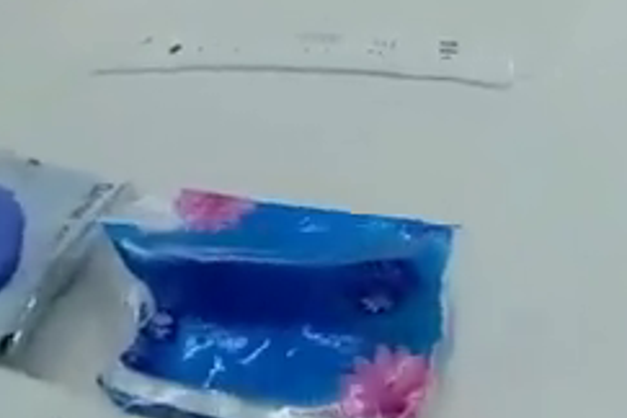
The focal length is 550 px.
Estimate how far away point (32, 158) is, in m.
0.295
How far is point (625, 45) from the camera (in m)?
0.314
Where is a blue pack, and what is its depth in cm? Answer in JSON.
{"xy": [290, 323], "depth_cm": 19.7}
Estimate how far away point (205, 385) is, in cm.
19.6
